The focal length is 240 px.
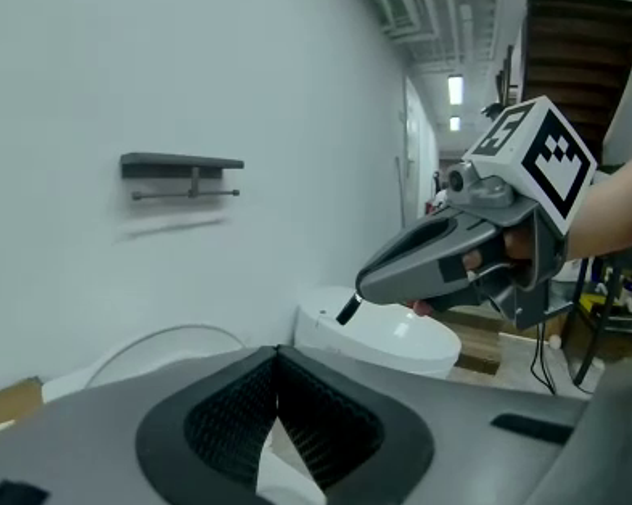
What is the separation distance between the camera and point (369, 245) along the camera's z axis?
1920mm

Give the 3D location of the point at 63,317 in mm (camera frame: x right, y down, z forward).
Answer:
(-521, 158, 348)

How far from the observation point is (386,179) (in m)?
2.14

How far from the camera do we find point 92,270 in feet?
1.29

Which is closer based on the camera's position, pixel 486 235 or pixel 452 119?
pixel 486 235

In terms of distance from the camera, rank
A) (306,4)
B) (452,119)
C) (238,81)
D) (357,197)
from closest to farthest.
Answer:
(238,81) < (306,4) < (357,197) < (452,119)

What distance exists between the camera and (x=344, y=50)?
1199 millimetres

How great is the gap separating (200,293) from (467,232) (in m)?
0.68

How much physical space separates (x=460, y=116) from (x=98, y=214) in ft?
19.52

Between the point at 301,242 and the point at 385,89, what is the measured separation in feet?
5.85

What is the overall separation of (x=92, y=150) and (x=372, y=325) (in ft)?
3.53

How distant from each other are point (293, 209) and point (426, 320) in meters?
0.77

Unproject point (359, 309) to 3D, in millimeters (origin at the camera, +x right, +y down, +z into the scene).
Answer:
(197, 258, 1101)

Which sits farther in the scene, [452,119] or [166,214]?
[452,119]

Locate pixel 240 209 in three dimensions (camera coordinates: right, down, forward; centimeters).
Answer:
(-24.2, -13.6, 74.6)

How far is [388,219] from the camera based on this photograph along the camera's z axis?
92.19 inches

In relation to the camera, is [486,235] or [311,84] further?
[311,84]

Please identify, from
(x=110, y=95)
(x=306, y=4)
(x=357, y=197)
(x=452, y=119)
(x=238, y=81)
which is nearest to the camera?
(x=110, y=95)

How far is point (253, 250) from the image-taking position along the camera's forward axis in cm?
82.7

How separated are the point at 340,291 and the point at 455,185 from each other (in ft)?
3.42

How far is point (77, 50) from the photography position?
9.69 inches

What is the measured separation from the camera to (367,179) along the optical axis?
67.24 inches

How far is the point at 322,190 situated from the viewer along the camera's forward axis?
1.18 m
